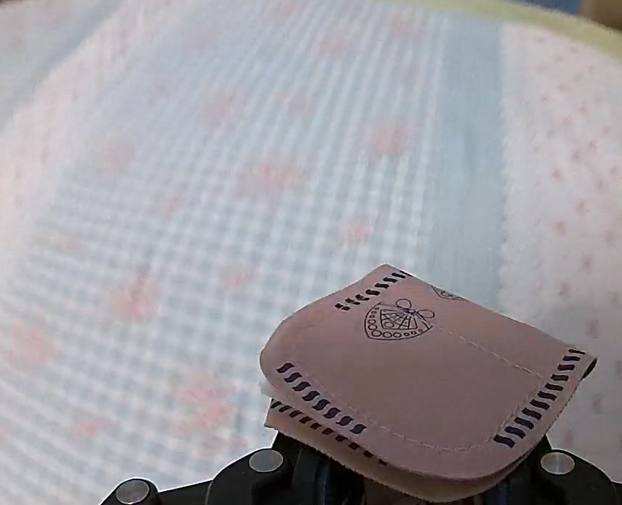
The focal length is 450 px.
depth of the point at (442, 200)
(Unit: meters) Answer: about 0.387m
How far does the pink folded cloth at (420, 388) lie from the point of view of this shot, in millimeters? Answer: about 86mm
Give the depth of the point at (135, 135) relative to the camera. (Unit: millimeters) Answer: about 474mm
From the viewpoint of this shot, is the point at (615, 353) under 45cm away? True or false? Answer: true
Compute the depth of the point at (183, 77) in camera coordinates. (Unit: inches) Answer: about 20.8in
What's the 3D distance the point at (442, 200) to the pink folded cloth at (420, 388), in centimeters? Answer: about 32.4cm
